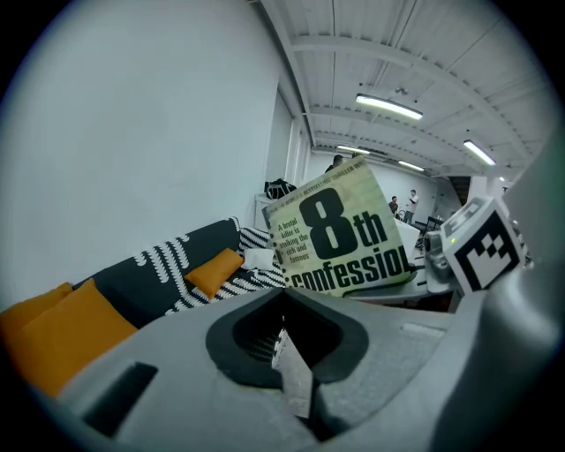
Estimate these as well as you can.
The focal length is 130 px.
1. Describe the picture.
A fisheye view from a gripper shows a pale green book cover with large dark lettering in front of it, a couch with orange cushions and a dark patterned throw on the left, and a bright room with people in the background.
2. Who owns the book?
I can't tell who owns it from the photo.
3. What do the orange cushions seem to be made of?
Soft fabric
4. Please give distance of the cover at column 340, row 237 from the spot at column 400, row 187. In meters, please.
6.39
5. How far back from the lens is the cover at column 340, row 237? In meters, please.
0.15
